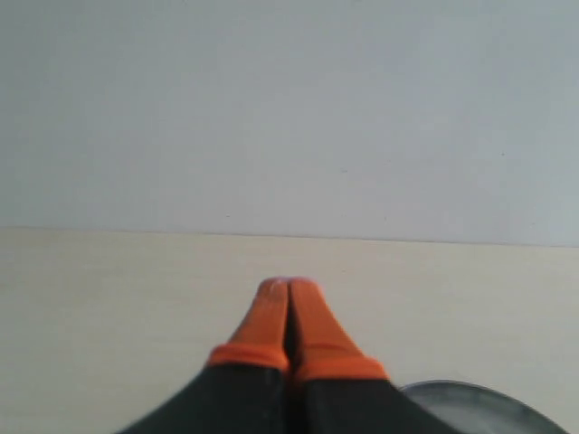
Prompt: closer to camera: the surface at (x=265, y=316) or the surface at (x=526, y=358)?
Response: The surface at (x=265, y=316)

Prompt: i need the depth for the surface at (x=370, y=126)
Roughly is fine.
Response: ~24 in

Prompt: how far away is the surface at (x=175, y=112) from the camera in this shot
Roughly is fine.
Response: ~23 in

Prompt: How far away does the surface at (x=550, y=90) sit from the point where this was shot? Roughly is fine.
Response: ~24 in

